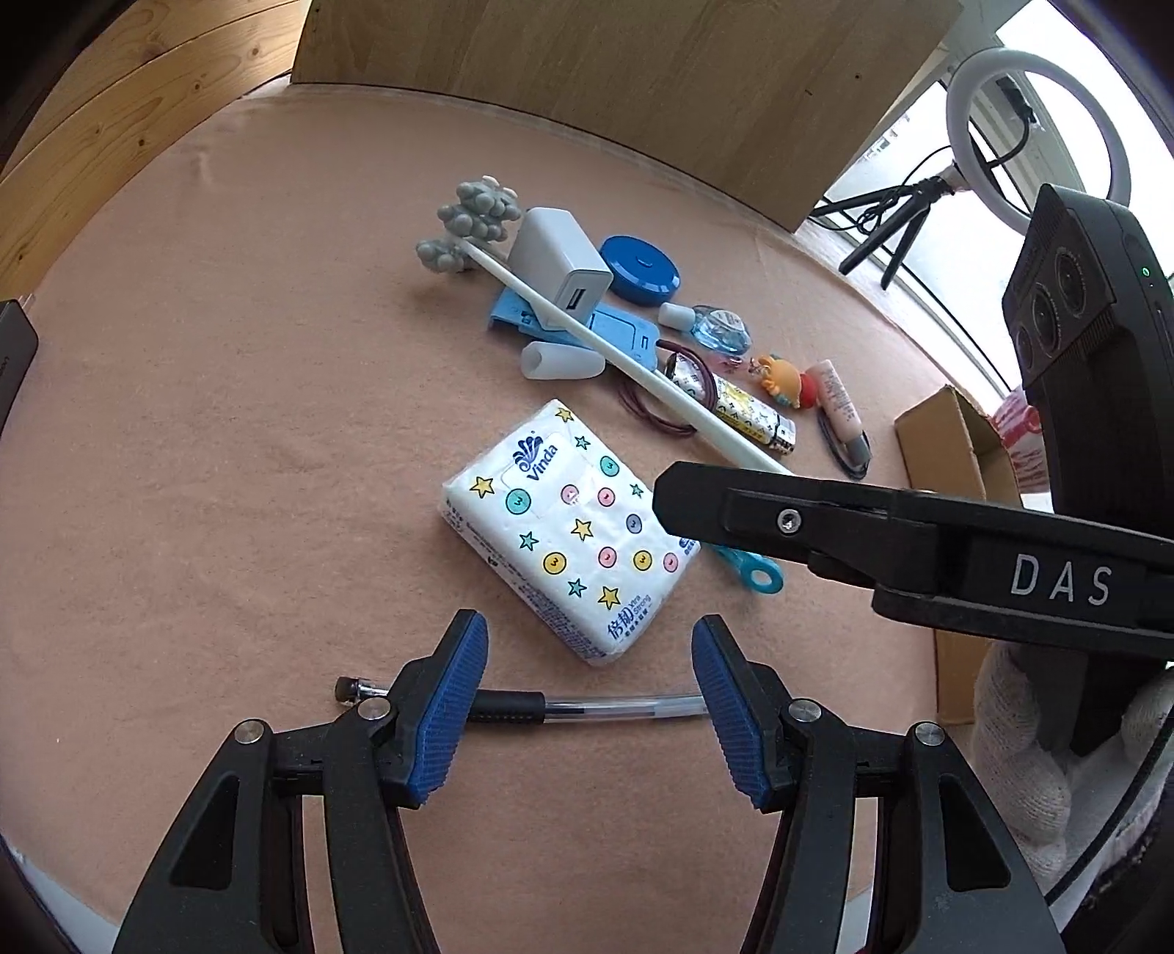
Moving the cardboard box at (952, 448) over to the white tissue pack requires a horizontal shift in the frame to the left.
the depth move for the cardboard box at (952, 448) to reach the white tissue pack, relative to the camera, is closer
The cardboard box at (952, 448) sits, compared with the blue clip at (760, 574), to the right in the photo.
